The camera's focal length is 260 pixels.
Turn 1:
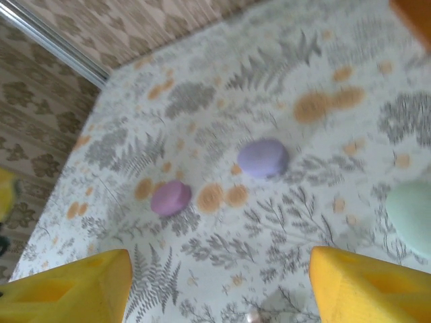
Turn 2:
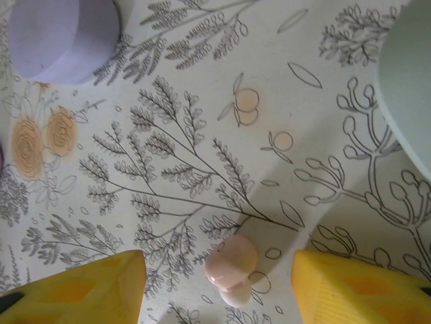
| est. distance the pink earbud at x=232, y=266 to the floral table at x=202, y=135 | 5.2 centimeters |
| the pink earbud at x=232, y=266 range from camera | 9.4 centimeters |
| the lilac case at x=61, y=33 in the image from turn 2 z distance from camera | 10.8 centimeters |
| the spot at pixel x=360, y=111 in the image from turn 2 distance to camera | 8.0 centimeters |
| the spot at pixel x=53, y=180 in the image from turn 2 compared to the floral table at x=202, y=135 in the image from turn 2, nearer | The floral table at x=202, y=135 in the image from turn 2 |
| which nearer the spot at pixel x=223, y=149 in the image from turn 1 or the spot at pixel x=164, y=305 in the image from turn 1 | The spot at pixel x=164, y=305 in the image from turn 1 |
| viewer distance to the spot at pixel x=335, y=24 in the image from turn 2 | 8.2 centimeters |
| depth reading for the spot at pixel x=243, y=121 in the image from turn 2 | 9.9 centimeters |
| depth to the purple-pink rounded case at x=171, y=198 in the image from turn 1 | 35.8 centimeters |
